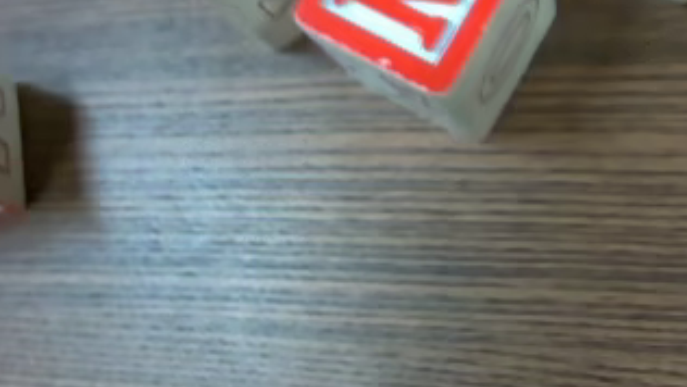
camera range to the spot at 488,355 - 12.5 cm.
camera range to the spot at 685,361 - 11.3 cm.
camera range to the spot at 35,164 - 17.0 cm.
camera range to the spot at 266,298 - 14.3 cm.
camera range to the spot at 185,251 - 15.2 cm.
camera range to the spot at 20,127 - 17.3 cm.
